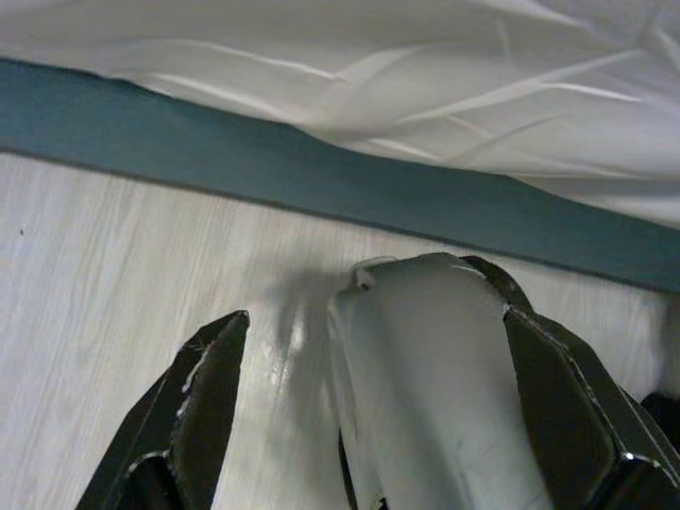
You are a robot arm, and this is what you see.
can see the pale wood floor = True
the spot at (217, 102) distance from lens = 23.4 centimetres
the spot at (166, 202) camera depth = 50.3 centimetres
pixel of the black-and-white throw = Not in the image
